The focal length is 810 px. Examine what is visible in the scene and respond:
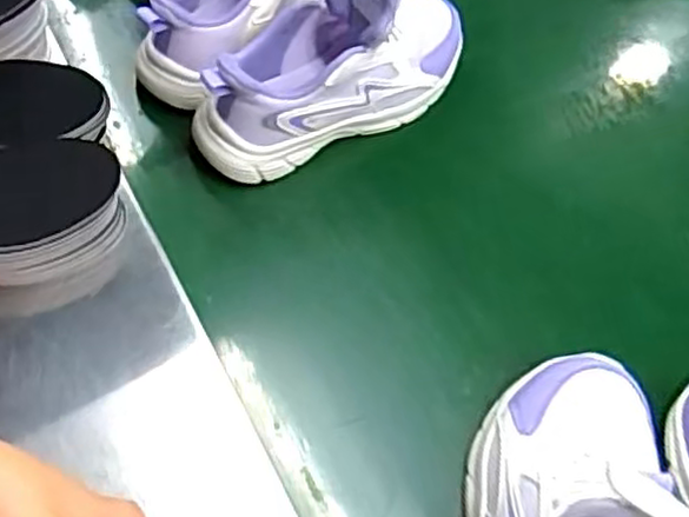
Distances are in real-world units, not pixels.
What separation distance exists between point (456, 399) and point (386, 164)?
0.592 ft

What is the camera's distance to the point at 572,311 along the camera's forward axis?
1.982ft

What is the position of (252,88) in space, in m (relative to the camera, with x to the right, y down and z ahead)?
(-0.062, -0.115, 0.540)

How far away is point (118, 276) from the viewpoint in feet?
1.742

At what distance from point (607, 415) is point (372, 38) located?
27.0 centimetres

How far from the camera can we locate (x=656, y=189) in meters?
0.661

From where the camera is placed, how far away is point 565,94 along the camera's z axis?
69.0 centimetres

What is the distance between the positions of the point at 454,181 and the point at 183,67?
0.731 ft

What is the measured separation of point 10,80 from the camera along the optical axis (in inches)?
20.70

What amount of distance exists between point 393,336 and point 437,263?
0.211ft

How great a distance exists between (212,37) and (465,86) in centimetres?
22.5

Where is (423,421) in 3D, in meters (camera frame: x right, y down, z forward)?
(0.045, 0.101, 0.566)

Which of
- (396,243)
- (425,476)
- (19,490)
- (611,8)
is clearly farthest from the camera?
(611,8)

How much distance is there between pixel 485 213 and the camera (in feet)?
2.091

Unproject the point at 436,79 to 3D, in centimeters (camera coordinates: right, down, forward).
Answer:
(7.0, -14.1, 64.9)

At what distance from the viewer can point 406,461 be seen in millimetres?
558

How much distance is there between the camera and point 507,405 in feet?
1.810

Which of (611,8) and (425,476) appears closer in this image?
(425,476)

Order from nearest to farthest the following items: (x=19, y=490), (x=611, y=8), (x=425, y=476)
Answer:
(x=19, y=490) → (x=425, y=476) → (x=611, y=8)

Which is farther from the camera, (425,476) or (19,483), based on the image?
(425,476)

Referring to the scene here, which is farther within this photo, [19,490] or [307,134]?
[307,134]

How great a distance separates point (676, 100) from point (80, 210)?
48.3 centimetres

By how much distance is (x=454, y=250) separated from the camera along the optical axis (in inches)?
24.39
